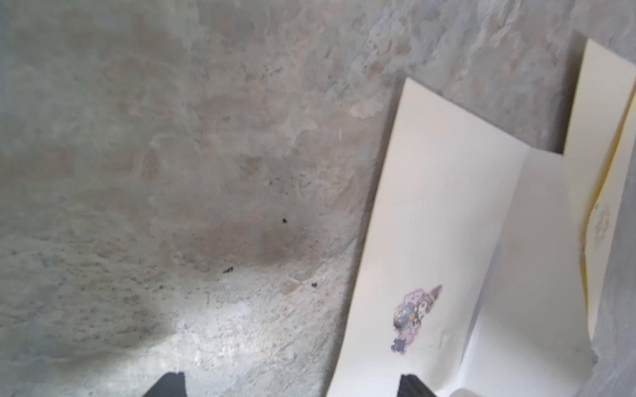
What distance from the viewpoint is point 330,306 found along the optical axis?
0.464 ft

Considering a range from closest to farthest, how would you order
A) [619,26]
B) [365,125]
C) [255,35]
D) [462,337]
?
[255,35], [365,125], [462,337], [619,26]

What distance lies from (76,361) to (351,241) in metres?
0.11

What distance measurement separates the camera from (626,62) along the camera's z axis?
24.4 centimetres

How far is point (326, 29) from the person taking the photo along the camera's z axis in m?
0.12

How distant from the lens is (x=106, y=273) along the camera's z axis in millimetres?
94

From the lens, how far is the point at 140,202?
0.316 feet

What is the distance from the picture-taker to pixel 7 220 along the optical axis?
8.0 centimetres

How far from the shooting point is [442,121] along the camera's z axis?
16.0cm

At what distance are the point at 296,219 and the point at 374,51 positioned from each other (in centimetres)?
7.3

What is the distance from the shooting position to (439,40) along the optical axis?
5.94 inches

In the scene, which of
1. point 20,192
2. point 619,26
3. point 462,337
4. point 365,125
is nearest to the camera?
point 20,192

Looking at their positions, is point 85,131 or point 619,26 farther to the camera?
point 619,26

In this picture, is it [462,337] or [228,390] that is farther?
[462,337]

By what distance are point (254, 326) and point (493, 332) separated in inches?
6.34

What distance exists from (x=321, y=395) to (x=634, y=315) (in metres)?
0.37

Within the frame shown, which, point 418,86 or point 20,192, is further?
point 418,86

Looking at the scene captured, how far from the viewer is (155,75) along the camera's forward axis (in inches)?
3.69

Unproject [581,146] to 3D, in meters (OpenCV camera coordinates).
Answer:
(0.178, -0.033, 0.230)

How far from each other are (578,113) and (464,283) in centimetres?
13.5

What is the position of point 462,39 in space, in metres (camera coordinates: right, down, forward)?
(0.069, -0.071, 0.158)

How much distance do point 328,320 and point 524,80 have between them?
166 millimetres

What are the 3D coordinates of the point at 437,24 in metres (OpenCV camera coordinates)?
(0.053, -0.073, 0.149)
